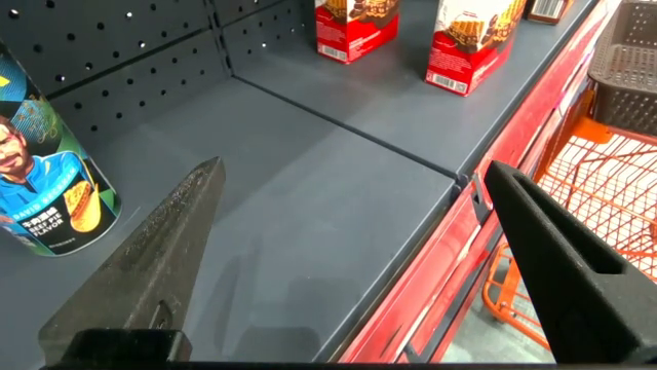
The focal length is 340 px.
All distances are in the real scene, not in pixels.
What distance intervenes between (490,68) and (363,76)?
137mm

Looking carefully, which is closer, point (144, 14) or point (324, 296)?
point (324, 296)

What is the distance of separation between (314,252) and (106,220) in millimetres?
162

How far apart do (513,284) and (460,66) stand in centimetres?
96.2

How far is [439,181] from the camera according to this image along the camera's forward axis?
0.274 meters

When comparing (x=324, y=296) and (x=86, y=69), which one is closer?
(x=324, y=296)

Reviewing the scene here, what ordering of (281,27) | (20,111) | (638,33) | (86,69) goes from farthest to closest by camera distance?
(638,33) → (281,27) → (86,69) → (20,111)

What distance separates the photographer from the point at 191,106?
0.364 metres

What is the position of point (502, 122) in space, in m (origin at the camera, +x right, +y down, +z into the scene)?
(0.174, -0.066, 0.333)

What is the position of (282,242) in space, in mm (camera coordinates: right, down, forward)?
(-32, 38, 242)

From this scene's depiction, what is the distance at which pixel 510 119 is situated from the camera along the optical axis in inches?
13.23

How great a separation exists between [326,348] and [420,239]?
10.1cm

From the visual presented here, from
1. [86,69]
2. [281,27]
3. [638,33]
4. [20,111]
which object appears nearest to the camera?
[20,111]

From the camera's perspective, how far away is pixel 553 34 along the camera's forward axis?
1.413 feet

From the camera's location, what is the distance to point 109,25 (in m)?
0.294

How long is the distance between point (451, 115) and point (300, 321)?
24.3 cm

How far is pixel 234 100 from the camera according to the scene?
368mm

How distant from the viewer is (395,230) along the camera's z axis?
9.60 inches

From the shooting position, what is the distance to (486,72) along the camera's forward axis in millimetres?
359

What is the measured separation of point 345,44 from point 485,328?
950 mm

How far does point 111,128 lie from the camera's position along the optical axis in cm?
33.5

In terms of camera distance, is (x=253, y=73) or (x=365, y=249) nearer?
(x=365, y=249)

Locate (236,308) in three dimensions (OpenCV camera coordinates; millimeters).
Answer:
(-57, 75, 210)
